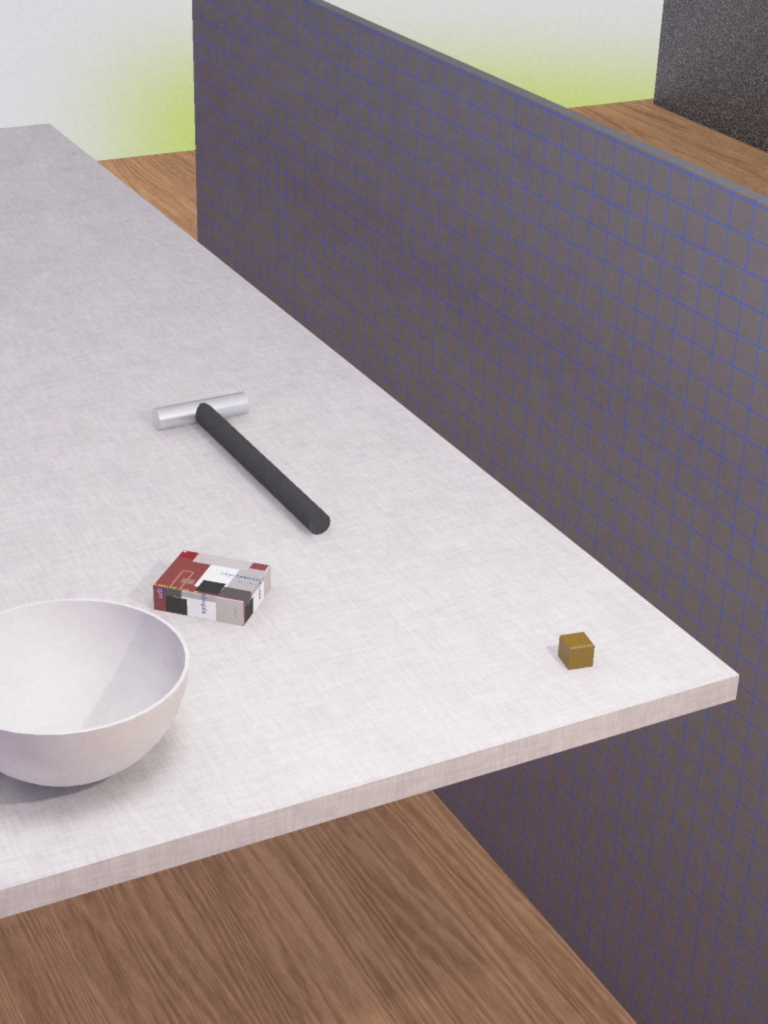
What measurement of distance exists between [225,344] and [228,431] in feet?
1.037

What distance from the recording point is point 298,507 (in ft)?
5.760

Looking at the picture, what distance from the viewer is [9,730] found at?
4.205ft

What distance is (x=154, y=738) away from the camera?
4.394 feet

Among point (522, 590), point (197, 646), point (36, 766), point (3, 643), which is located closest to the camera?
point (36, 766)

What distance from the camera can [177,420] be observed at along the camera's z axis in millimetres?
1951

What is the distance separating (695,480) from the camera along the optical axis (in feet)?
6.648

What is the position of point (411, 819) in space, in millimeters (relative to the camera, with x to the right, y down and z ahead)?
(45, 500, 2793)

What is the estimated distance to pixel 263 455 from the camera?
1.854 m

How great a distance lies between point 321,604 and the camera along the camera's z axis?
1.626 metres

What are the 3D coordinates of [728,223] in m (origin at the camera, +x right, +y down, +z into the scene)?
(0.377, -0.316, 1.879)

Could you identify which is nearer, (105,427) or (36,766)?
(36,766)

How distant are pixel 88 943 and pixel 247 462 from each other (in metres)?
0.996

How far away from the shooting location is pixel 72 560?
66.44 inches

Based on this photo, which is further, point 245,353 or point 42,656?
point 245,353

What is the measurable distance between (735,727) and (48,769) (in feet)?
3.310

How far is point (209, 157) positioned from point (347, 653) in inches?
72.97

